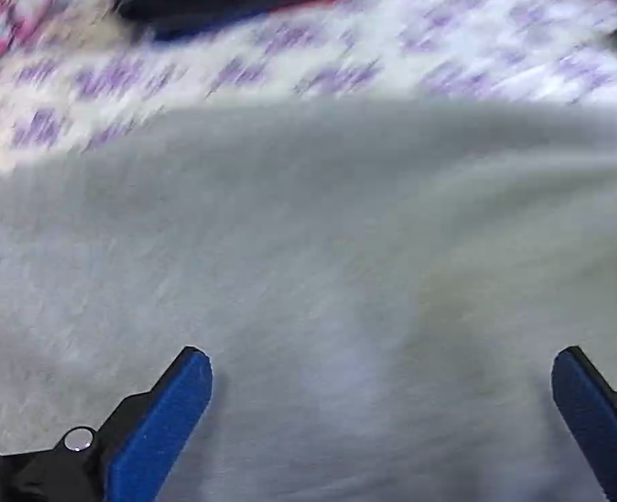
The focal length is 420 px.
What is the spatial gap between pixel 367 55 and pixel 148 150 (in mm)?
213

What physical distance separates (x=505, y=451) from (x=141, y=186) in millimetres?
160

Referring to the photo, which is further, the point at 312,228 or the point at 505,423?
the point at 312,228

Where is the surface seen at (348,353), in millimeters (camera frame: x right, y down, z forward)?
(12, 32, 129)

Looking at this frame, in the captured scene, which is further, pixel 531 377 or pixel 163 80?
pixel 163 80

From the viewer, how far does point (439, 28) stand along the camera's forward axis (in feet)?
1.153

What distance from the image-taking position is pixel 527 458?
0.104 m

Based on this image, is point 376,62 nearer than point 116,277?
No

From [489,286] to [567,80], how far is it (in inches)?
10.63

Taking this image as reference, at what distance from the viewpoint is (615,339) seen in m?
0.123

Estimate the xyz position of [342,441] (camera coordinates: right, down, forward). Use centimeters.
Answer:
(0.8, 5.6, 11.3)

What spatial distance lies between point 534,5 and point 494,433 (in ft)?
1.875

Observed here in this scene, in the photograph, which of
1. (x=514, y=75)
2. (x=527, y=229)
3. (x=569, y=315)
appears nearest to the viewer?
(x=569, y=315)

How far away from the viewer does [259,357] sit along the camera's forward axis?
13.0cm

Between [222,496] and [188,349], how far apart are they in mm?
43

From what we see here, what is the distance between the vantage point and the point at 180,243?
151 millimetres

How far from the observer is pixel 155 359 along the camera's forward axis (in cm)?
12.9

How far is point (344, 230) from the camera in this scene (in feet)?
0.507

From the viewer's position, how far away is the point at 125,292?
0.139m

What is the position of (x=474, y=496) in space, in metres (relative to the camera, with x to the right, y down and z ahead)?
(0.045, 0.072, 0.099)

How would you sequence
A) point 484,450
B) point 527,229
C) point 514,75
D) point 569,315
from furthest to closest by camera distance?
point 514,75
point 527,229
point 569,315
point 484,450

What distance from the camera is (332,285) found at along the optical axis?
143 millimetres

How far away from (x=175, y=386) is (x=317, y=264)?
69mm
